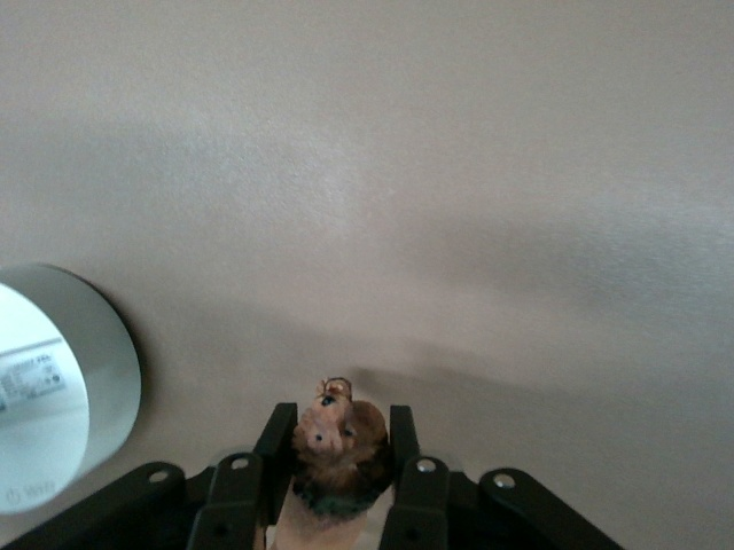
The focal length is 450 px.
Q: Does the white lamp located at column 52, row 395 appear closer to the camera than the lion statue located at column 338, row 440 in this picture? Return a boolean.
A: False
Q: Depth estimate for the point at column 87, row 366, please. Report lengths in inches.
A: 7.8 in.
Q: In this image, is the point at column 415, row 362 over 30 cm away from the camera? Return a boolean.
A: False
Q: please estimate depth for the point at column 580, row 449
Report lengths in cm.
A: 20.6 cm.
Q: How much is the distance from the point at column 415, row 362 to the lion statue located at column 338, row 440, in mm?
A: 89 mm.
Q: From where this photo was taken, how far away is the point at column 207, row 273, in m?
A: 0.218 m.
